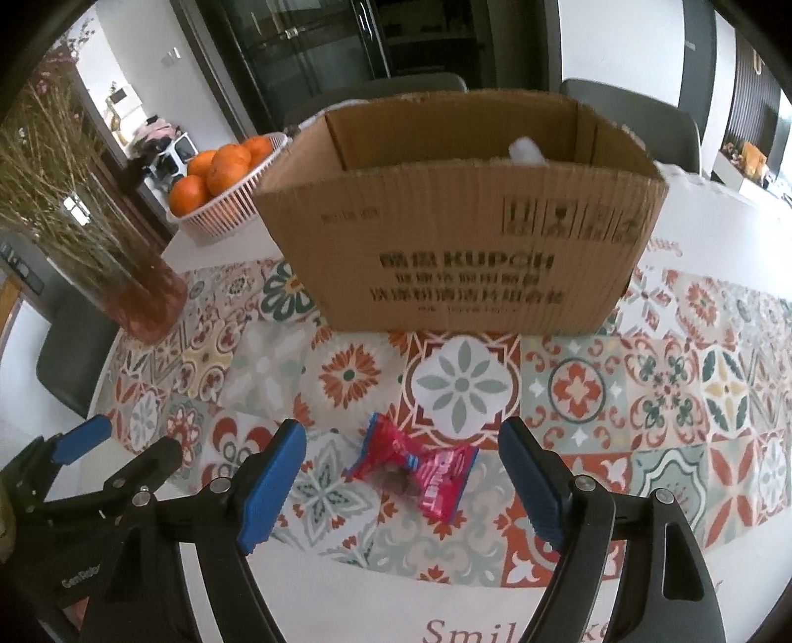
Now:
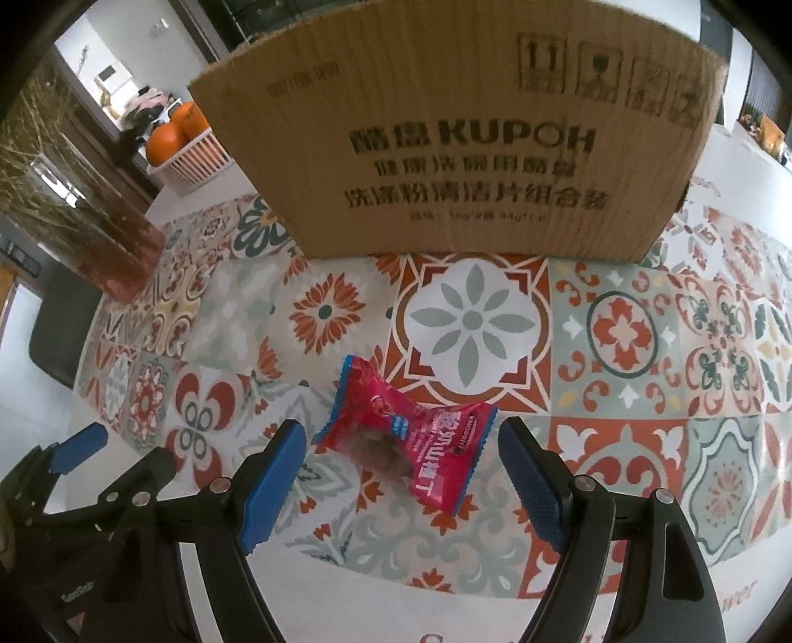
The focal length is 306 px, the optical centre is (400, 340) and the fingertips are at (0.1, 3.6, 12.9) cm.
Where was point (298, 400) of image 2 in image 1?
[329, 444]
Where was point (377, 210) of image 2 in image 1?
[393, 303]
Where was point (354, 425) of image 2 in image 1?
[376, 461]
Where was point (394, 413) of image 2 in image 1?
[407, 452]
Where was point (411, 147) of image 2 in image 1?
[423, 267]
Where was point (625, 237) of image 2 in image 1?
[581, 318]
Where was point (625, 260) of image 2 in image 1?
[582, 333]
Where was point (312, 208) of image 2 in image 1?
[343, 298]
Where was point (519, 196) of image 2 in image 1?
[498, 298]
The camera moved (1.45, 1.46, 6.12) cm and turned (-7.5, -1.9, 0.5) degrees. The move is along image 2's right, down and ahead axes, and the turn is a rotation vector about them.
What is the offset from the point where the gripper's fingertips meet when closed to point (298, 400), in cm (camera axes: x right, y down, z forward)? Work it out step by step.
Match in image 1: (329, 444)
Lens distortion: small
With the camera's turn undone = (329, 444) rotated by (7.5, 1.9, -0.5) degrees = (343, 401)
Parallax in x = 343 − 298 = 45 px
Pixels from centre = 343 − 400 = -57 px
Depth = (focal length × move right − pixels from centre × move ahead) / parallax = (306 × 1.45 − (-57) × 6.12) / 45 = (443.7 − (-348.84)) / 45 = 792.54 / 45 = 17.6 cm
Right of the camera ≈ -6.2 cm
Down from the camera ≈ 3.7 cm
From the fingertips = (right, down, depth) − fingertips = (-6.2, 3.7, 17.6) − (0.1, 3.6, 12.9) = (-6.3, 0.1, 4.7) cm
Would the fingertips close on that exact spot? no
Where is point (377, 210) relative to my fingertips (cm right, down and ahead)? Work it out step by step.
Match in image 1: (393, 303)
Lens distortion: too large to triangulate
Estimated depth ≈ 15.3 cm
Right of the camera ≈ -1.2 cm
Down from the camera ≈ -7.0 cm
From the fingertips = (right, down, depth) − fingertips = (-1.2, -7.0, 15.3) − (0.1, 3.6, 12.9) = (-1.3, -10.6, 2.4) cm
Would the fingertips close on that exact spot? no
